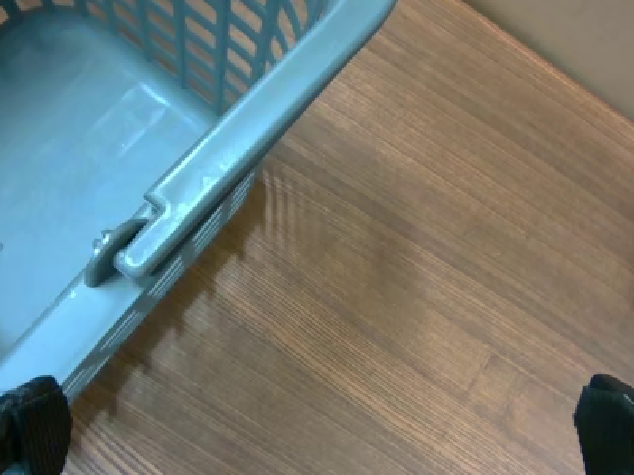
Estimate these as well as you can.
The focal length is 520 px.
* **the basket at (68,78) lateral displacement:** left 20.4 centimeters
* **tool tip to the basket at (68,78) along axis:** 34.2 centimeters
